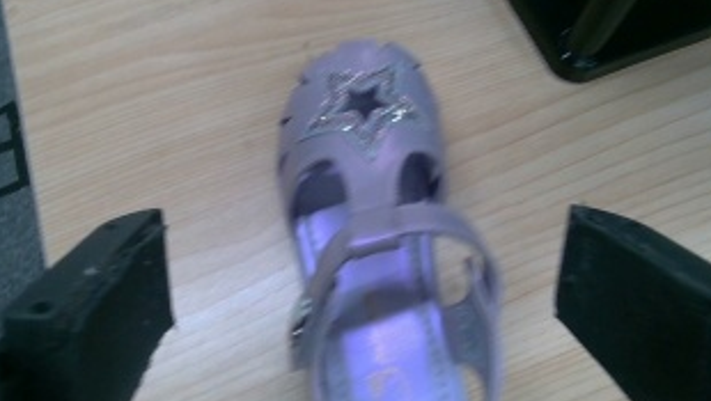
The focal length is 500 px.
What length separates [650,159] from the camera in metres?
0.231

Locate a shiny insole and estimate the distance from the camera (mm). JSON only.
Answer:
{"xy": [381, 285], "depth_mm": 202}

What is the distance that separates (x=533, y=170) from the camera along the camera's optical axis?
0.749 feet

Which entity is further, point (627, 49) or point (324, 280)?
point (627, 49)

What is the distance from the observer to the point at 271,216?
0.723ft

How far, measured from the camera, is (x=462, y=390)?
192 millimetres

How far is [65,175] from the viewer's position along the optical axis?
227mm

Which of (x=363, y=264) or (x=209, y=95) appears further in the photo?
(x=209, y=95)

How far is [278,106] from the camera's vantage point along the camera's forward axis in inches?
9.43

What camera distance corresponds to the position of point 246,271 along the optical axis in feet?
0.695

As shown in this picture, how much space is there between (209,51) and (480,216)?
0.513 ft

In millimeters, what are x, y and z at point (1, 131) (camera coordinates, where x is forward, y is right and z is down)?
(982, -750, -146)

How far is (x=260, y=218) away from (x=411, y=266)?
7.0 cm

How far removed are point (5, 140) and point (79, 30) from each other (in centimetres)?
92.7

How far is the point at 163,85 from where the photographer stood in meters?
0.244

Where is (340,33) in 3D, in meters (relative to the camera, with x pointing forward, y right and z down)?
(0.254, -0.008, -0.085)

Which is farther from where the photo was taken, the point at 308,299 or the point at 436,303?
the point at 436,303

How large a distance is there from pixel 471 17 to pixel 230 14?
12.4 centimetres
